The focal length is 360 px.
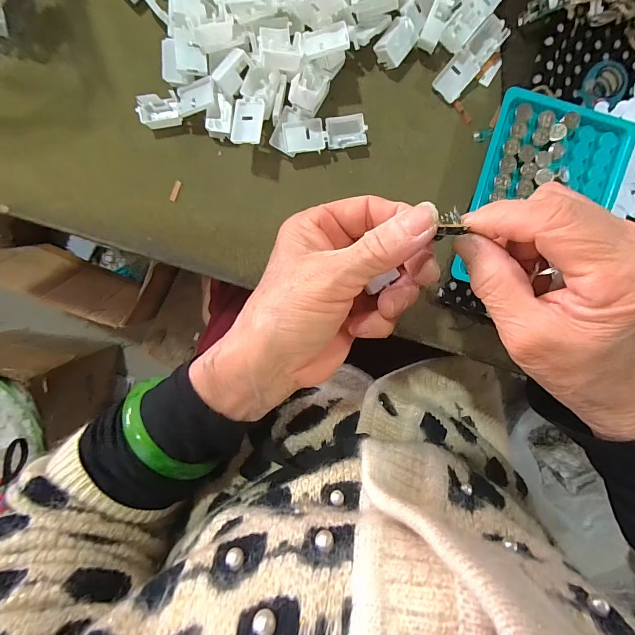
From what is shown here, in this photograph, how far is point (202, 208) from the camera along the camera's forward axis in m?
0.26

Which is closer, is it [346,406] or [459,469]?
[459,469]

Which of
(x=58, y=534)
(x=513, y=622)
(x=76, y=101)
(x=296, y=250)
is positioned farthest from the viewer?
(x=76, y=101)

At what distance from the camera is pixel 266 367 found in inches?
7.04

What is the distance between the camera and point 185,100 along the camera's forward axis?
0.24m

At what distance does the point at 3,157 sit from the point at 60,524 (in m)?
0.25

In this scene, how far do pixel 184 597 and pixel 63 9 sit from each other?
359 millimetres

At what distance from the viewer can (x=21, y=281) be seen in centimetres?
64.4

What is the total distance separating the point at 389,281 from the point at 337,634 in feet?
0.50

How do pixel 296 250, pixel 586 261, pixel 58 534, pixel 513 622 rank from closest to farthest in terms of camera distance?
pixel 513 622
pixel 586 261
pixel 296 250
pixel 58 534

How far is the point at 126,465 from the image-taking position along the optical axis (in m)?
0.21

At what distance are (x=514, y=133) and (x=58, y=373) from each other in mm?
860

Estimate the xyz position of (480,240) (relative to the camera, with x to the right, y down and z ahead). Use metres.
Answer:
(0.077, -0.036, 0.167)

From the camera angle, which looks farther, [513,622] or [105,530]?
[105,530]

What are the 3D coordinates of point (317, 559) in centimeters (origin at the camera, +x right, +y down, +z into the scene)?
(0.0, 9.5, 14.0)

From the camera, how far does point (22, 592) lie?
0.18 metres

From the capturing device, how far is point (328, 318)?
16.8cm

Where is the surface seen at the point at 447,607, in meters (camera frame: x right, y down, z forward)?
(0.045, 0.101, 0.124)

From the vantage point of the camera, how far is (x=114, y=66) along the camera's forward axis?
0.814 feet

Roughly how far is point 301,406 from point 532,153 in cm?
24.9

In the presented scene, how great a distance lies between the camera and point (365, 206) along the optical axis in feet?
0.63

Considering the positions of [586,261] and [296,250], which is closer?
[586,261]

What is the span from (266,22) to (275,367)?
0.21 meters
